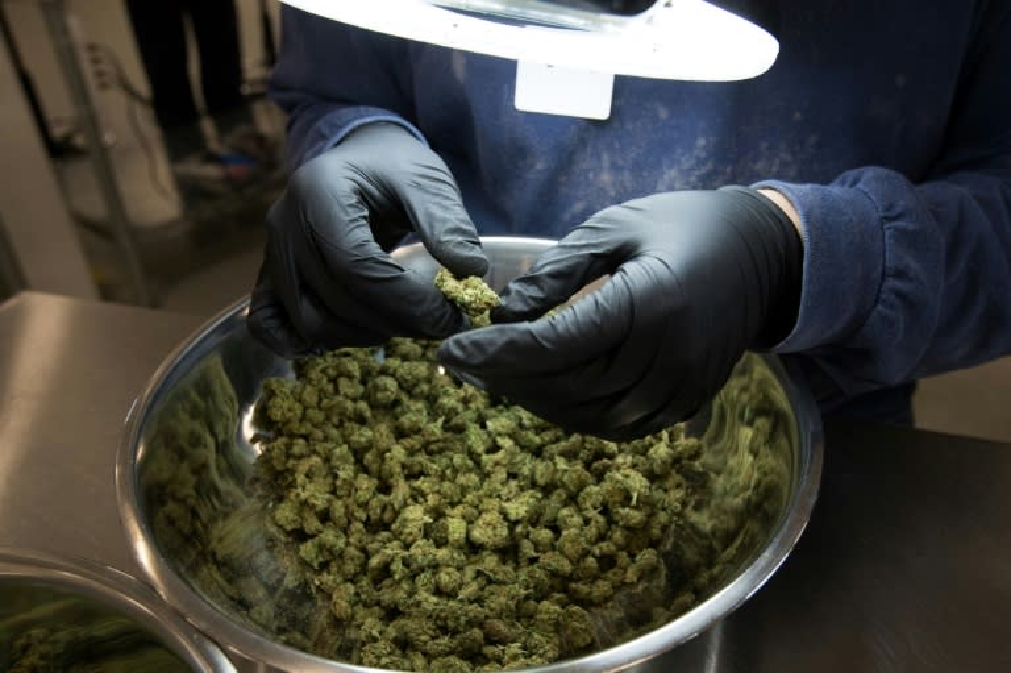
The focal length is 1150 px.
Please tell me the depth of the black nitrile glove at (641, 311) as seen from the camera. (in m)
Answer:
0.544
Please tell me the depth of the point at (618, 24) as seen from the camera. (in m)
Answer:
0.444
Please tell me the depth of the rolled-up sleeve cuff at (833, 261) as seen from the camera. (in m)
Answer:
0.581
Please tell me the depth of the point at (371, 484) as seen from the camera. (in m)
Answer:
0.636
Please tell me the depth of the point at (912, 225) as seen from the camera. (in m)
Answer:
0.599
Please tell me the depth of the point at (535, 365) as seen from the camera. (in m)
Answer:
0.544
